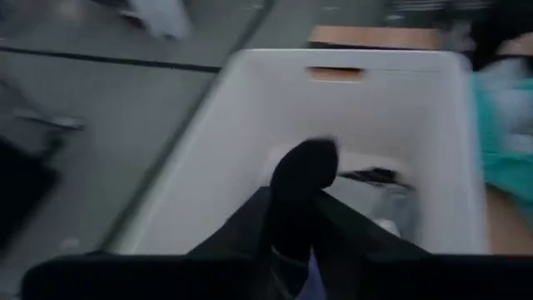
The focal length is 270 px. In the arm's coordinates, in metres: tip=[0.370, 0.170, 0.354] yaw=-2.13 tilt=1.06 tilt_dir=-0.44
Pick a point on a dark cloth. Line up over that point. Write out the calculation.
Dark cloth: at (301, 196)
Spot straight below the gripper: (293, 199)
Gap right in the image ~ 0.004 m
Gap up in the image ~ -0.006 m
Image right, in the arm's axes = (cos(yaw), sin(yaw)) = (cos(-2.13), sin(-2.13)) = (-0.531, -0.848)
Image up, in the arm's axes = (-sin(yaw), cos(yaw)) = (0.848, -0.531)
Move = gap right * image right + gap up * image up = 0.004 * (-0.531, -0.848) + (-0.006) * (0.848, -0.531) = (-0.007, 0.000) m
New position = tip + move = (0.370, 0.170) + (-0.007, 0.000) = (0.363, 0.170) m
Length of the move = sqrt((-0.007)**2 + 0.000**2) = 0.007 m
Lined up to begin with (within 0.02 m)? 0.007 < 0.02, so yes
